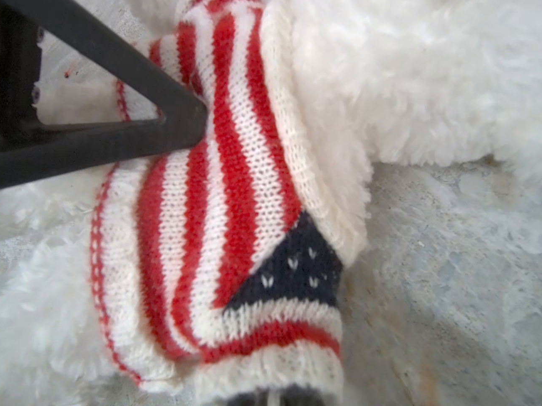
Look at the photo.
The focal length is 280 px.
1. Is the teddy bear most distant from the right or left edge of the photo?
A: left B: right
A: left
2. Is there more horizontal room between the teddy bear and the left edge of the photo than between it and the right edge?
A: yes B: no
A: yes
